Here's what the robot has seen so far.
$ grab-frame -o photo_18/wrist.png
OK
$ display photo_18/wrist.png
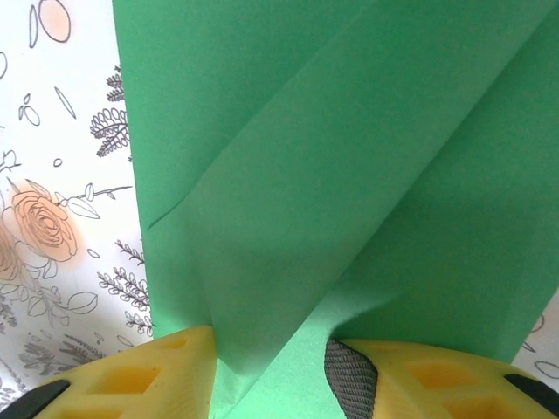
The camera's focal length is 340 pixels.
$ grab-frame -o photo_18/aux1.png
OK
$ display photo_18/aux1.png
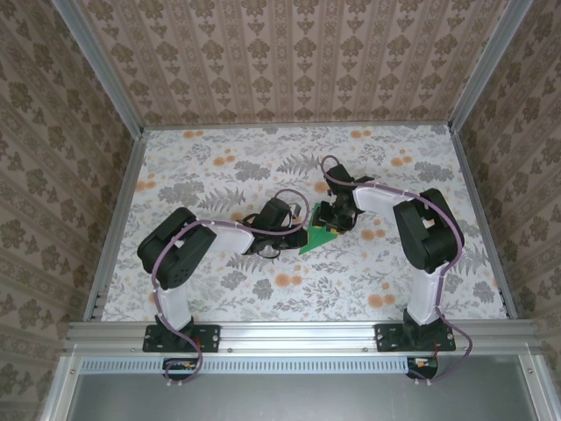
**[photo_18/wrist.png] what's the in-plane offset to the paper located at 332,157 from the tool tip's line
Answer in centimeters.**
right by 0.9 centimeters; up by 5.3 centimeters

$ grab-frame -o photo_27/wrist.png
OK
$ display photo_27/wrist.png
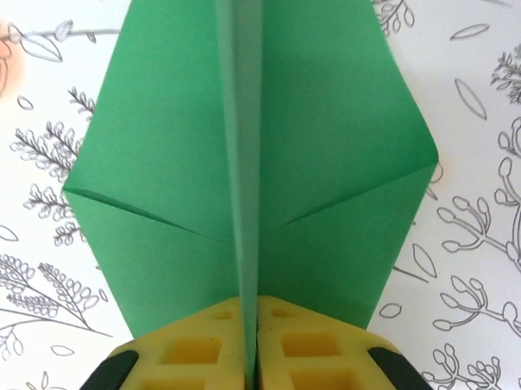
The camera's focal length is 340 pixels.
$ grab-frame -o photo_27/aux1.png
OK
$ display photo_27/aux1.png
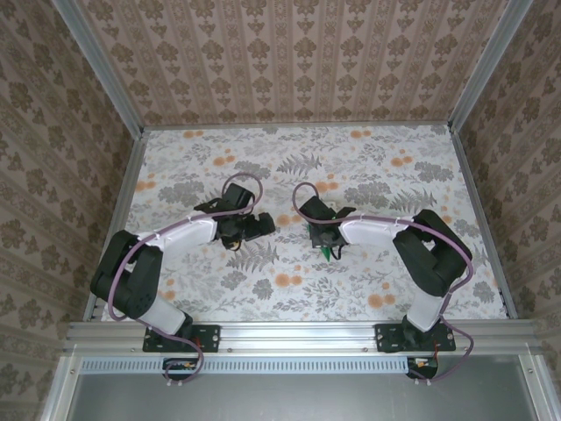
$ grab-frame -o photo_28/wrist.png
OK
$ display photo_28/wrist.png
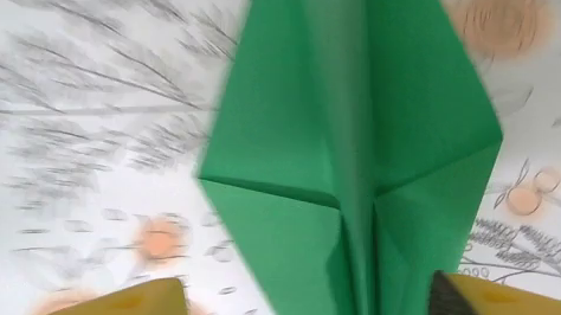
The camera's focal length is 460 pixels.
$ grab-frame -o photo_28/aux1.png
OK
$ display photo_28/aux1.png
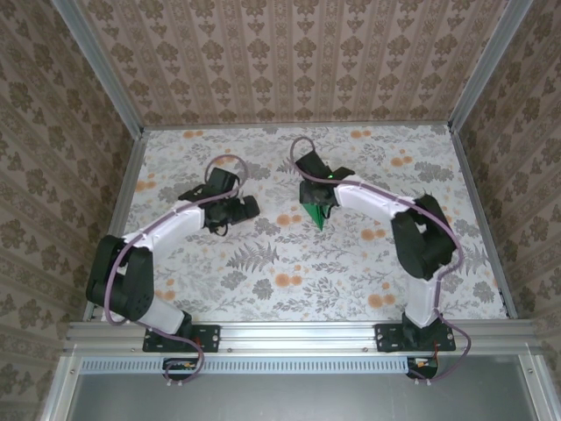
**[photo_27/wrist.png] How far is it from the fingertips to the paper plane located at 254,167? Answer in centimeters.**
4.0 centimeters

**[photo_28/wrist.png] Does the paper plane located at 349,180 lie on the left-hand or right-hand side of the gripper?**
right

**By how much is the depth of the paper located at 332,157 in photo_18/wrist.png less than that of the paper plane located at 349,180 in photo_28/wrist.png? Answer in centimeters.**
7.7 centimeters

